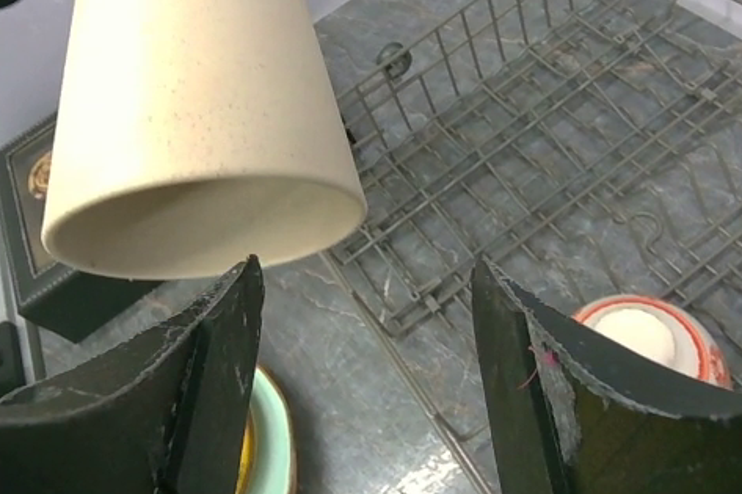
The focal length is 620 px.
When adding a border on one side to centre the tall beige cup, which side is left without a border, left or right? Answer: Right
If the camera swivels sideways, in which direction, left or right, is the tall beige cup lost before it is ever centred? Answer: Right
